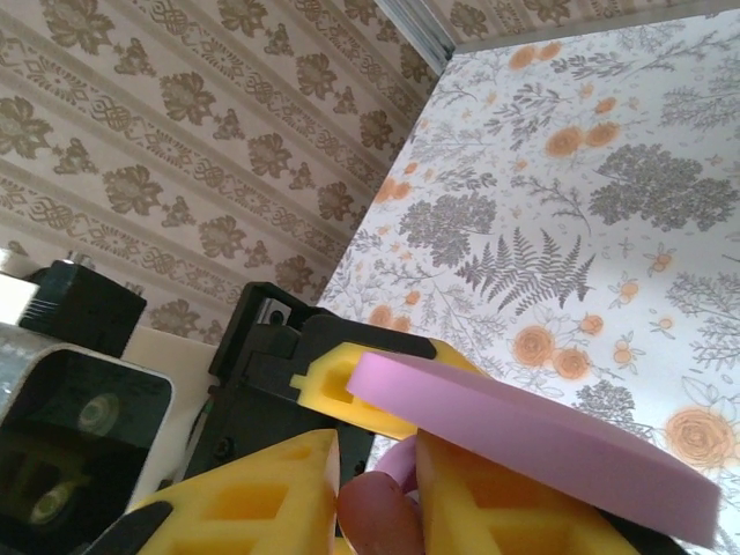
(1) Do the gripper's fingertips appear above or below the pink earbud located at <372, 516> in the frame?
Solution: Above
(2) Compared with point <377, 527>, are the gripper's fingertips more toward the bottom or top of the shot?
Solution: Top
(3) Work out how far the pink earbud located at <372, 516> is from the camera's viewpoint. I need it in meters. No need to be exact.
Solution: Roughly 0.08 m
